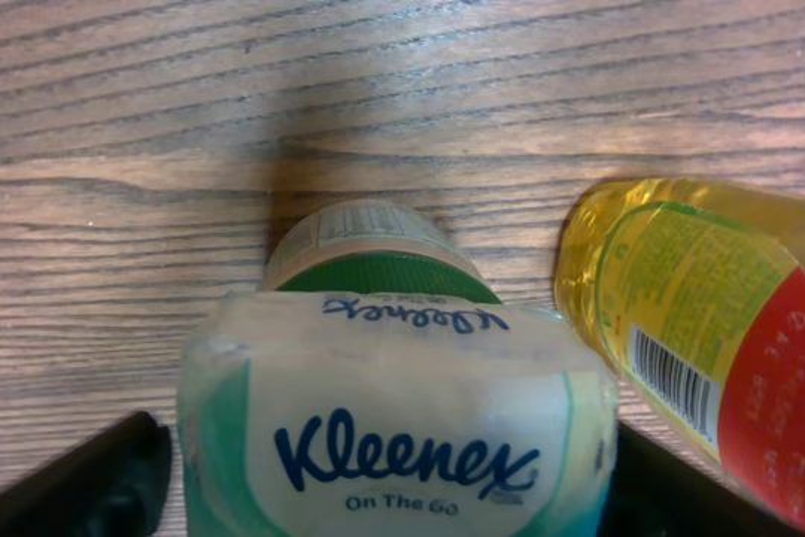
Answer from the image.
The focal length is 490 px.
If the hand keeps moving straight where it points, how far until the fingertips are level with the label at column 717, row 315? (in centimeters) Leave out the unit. 1.4
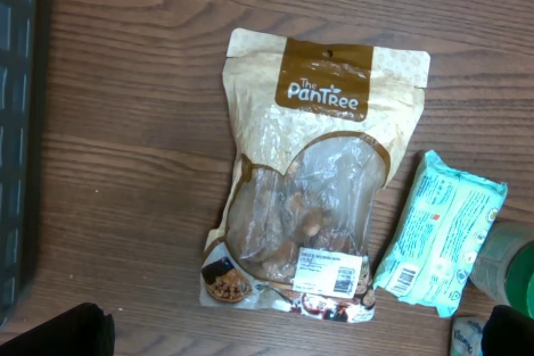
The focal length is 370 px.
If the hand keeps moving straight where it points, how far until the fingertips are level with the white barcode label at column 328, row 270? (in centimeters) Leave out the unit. 16.0
